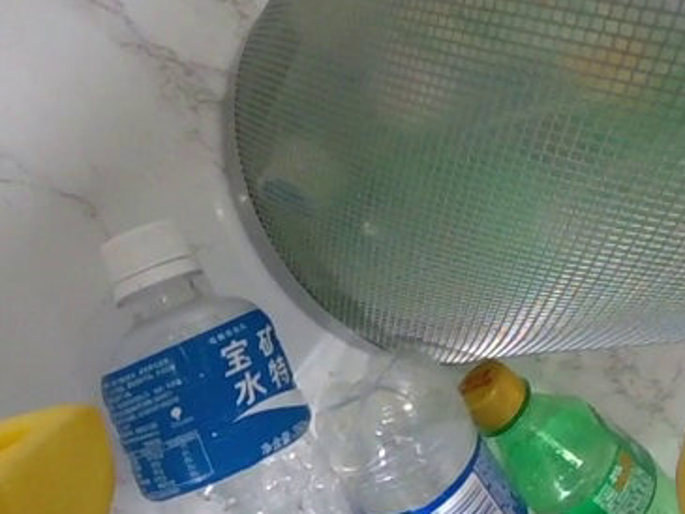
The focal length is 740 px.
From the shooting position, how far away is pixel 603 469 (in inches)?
12.88

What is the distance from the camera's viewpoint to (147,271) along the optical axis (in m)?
0.260

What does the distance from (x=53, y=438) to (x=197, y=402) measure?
0.521ft

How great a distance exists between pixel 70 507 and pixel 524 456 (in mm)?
278

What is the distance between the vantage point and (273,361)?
258mm

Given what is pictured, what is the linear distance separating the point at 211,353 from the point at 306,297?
9.6 cm

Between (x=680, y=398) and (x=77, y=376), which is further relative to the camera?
(x=680, y=398)

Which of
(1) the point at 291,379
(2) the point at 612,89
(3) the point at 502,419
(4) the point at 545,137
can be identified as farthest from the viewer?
(3) the point at 502,419

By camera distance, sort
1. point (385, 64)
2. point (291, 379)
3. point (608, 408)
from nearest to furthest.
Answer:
point (385, 64), point (291, 379), point (608, 408)

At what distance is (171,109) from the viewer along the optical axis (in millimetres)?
325

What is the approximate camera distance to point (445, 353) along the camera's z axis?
31.2 centimetres

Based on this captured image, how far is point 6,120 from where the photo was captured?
289 mm

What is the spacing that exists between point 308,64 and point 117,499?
17.4cm

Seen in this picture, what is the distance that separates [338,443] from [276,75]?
14.5cm

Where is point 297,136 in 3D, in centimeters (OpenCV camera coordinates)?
(-1.6, -4.5, 27.1)

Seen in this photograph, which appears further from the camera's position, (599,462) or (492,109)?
(599,462)

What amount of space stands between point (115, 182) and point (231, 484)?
133 mm

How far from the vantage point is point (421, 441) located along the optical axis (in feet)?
0.935

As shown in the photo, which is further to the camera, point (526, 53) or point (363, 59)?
point (363, 59)

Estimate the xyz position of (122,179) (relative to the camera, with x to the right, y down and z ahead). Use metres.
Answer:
(-0.090, -0.032, 0.307)

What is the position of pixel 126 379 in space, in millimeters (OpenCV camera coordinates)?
(-70, 40, 247)

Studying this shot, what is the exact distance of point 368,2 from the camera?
22.6 cm

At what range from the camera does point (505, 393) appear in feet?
1.076
